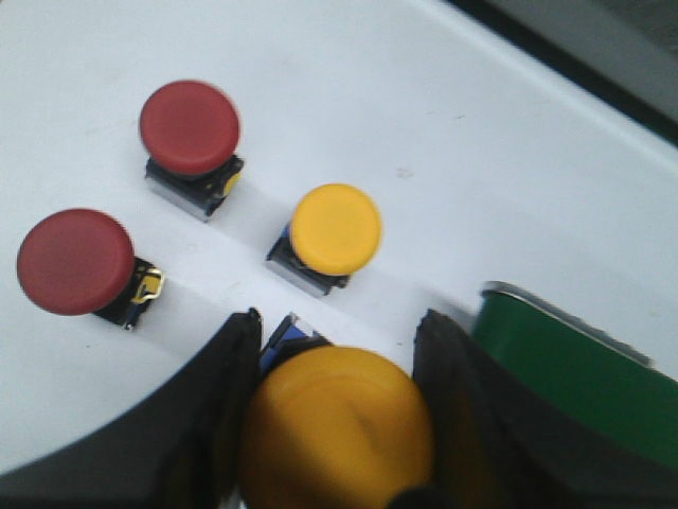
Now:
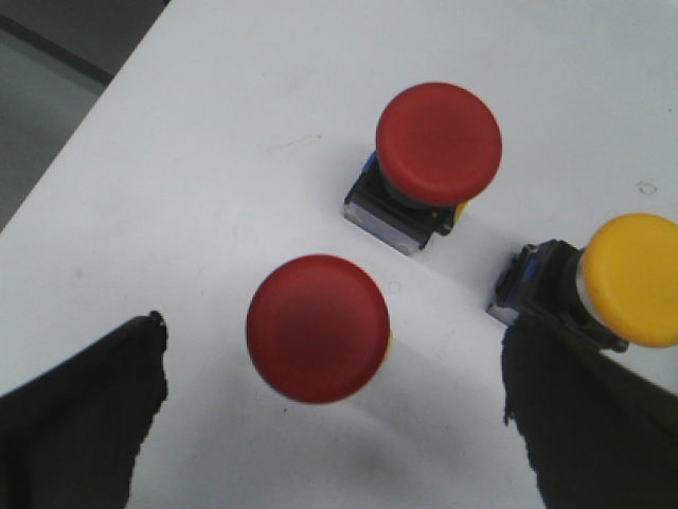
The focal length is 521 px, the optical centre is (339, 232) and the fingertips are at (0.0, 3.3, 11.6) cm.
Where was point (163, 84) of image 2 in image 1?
out of view
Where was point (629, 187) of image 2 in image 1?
[390, 171]
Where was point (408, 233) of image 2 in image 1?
[193, 202]
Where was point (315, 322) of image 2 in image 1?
[68, 256]
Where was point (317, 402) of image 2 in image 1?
[69, 313]
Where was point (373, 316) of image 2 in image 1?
[117, 252]
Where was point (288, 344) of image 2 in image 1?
[45, 271]
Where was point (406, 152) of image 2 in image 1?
[157, 132]
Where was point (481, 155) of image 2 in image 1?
[218, 136]
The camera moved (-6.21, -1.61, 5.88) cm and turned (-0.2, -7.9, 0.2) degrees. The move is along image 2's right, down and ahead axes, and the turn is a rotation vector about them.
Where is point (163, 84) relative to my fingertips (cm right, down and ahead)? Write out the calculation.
Match in image 1: out of view, so can't triangulate
Depth by eye ≈ 23.1 cm
Right of the camera = (x - centre x) × depth / focal length = (163 - 339) × 23.1 / 521 = -7.8 cm
Down from the camera = (y - centre y) × depth / focal length = (84 - 232) × 23.1 / 521 = -6.6 cm
Offset = (right, down, depth) - fingertips = (-7.8, -6.6, 23.1) - (0.0, 3.3, 11.6) = (-7.8, -9.9, 11.5) cm
Would closing now pinch that exact spot? no
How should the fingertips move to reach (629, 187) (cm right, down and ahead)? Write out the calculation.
Match in image 1: (390, 171)
Lens distortion: small
With the camera's turn undone = (390, 171) rotated by (0.2, 7.9, -0.2) degrees = (464, 167)
Disparity in x = 464 - 629 = -165 px
Pixels from centre = 464 - 339 = 125 px
Depth = (focal length × move right - pixels from centre × move ahead) / disparity = (521 × (-6.21) - 125 × 5.88) / (-165) = (-3235.41 - 735) / (-165) = -3970.41 / (-165) = 24.1 cm
Right of the camera ≈ 13.2 cm
Down from the camera ≈ -2.1 cm
Offset = (right, down, depth) - fingertips = (13.2, -2.1, 24.1) - (0.0, 3.3, 11.6) = (13.2, -5.4, 12.5) cm
Would closing now pinch that exact spot? no
